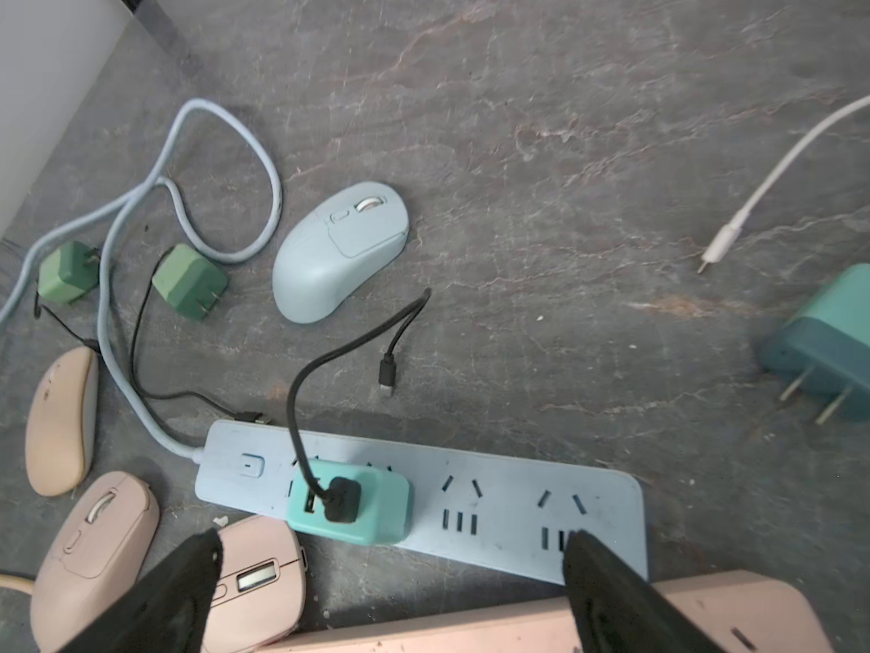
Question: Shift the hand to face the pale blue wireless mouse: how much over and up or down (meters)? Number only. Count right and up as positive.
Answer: [-0.029, 0.033]

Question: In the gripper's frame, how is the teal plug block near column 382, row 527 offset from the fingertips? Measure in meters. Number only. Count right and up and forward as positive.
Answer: [-0.004, -0.036, 0.036]

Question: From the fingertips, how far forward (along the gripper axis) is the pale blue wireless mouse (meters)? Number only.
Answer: 0.176

